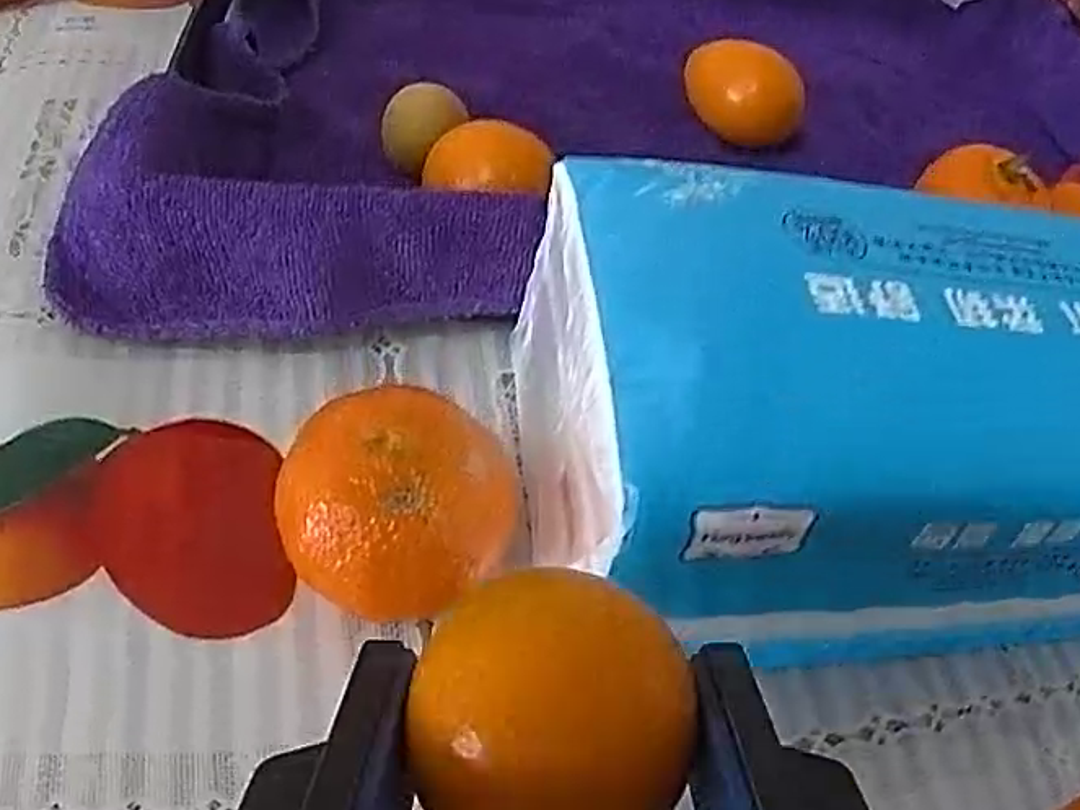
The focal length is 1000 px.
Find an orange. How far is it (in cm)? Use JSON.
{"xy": [553, 693], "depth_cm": 9.6}
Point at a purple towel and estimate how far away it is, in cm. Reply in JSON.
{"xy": [237, 199], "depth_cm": 19.6}
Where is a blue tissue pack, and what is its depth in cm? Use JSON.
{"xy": [842, 421], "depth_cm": 14.9}
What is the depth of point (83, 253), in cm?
21.2
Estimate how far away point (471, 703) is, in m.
0.10
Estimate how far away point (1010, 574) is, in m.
0.16
